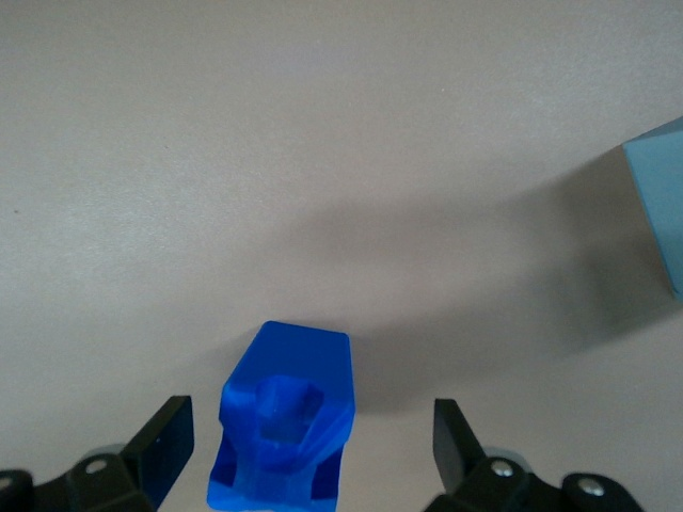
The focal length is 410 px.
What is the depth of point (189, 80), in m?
0.20
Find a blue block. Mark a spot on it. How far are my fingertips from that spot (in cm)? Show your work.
Where the fingertips would meet: at (320, 397), depth ~ 15.5 cm
Blue block: at (288, 404), depth ~ 14.2 cm
Ahead = object depth - fingertip depth = 14.2 - 15.5 = -1.3 cm
Right of the fingertips ~ -1.0 cm
Down from the fingertips ~ -0.2 cm
Distance = sqrt(ahead**2 + right**2 + down**2) = sqrt((-1.3)**2 + (-1.0)**2 + (-0.2)**2) = 1.7 cm
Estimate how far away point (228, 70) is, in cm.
20.0
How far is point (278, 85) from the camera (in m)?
0.20
